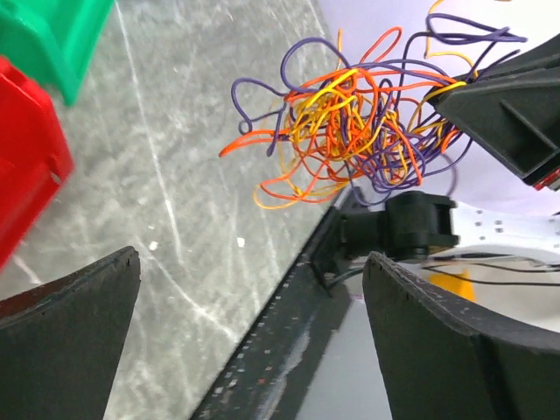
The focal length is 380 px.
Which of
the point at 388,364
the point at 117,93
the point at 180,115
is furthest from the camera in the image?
the point at 180,115

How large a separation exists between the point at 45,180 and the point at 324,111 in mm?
166

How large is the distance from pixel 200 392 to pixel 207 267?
0.11 meters

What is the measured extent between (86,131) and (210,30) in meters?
0.20

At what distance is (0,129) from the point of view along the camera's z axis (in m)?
0.21

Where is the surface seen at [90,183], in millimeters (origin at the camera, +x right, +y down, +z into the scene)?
(-142, -20, 277)

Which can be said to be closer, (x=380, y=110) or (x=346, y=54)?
(x=380, y=110)

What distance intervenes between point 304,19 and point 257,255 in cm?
39.3

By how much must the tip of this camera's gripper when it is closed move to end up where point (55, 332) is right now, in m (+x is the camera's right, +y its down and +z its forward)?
(-0.042, 0.011, -0.062)

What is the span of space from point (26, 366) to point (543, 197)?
0.80m

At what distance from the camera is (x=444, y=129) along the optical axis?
22.6 cm

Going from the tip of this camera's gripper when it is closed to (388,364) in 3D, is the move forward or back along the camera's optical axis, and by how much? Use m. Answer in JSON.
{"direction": "back", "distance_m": 0.032}

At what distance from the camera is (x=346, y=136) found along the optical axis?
0.21 metres

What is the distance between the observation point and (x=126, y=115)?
31.0cm

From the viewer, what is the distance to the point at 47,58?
0.669 ft

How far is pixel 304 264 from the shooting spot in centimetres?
47.7

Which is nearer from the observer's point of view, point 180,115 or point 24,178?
point 24,178

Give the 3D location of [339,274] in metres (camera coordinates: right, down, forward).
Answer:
(0.082, 0.089, 0.526)

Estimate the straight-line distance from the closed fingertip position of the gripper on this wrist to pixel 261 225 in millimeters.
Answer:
278

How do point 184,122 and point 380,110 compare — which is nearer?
point 380,110

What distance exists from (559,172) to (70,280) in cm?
26.2

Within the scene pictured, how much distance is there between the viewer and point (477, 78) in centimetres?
20.7

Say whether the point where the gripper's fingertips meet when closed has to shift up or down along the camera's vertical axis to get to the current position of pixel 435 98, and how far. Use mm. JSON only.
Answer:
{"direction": "up", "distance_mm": 80}

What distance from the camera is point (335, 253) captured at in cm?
52.7

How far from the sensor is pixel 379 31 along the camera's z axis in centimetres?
65.6

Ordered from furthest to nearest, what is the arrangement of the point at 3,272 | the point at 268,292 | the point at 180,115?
the point at 268,292 → the point at 180,115 → the point at 3,272

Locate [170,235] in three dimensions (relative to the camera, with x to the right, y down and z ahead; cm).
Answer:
(-9.6, 2.3, 32.7)
